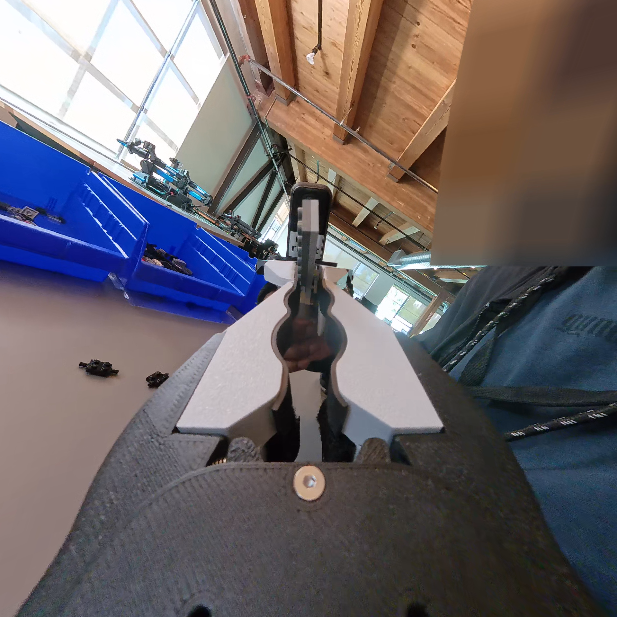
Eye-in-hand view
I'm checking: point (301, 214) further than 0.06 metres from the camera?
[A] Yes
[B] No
A

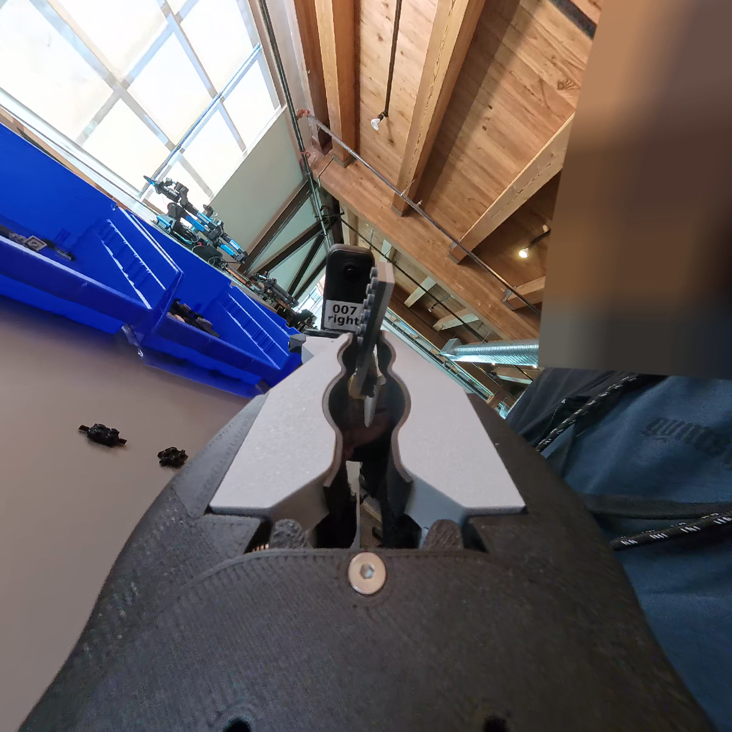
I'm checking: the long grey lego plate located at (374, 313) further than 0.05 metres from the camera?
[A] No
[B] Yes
B

